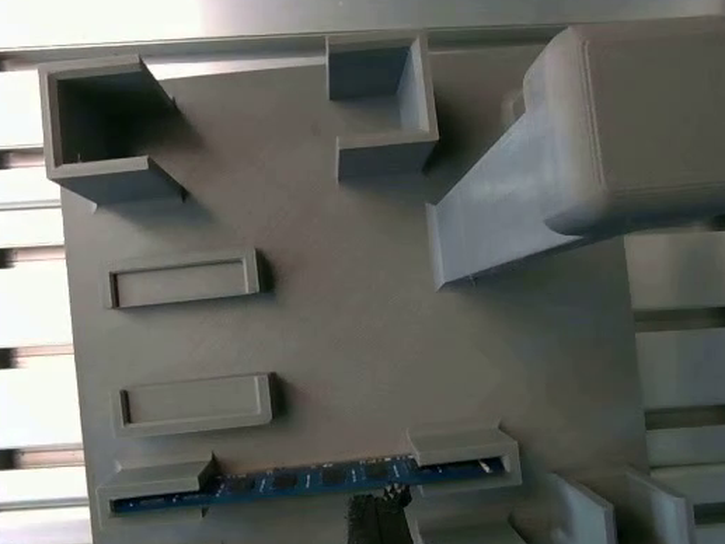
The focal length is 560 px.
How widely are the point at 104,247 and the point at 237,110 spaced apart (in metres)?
0.074

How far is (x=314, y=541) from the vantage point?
8.07 inches

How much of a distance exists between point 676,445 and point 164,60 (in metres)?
0.258

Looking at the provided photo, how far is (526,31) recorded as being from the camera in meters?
0.234

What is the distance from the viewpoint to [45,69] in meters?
0.176

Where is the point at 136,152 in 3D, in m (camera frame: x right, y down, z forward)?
(-0.087, -0.046, 0.213)

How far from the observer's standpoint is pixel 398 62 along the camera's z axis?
0.639 feet

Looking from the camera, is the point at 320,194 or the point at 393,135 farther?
the point at 320,194

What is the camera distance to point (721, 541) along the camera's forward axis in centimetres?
22.1

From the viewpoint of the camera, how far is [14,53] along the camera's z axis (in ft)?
0.727

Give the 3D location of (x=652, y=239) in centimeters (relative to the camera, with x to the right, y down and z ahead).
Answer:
(11.8, -1.3, 23.0)

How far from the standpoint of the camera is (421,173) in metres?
0.219

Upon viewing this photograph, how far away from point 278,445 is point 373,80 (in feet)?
0.460

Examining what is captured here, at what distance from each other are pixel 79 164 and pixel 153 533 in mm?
136

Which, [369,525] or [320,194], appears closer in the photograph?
[369,525]

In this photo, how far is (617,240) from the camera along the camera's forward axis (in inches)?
8.78
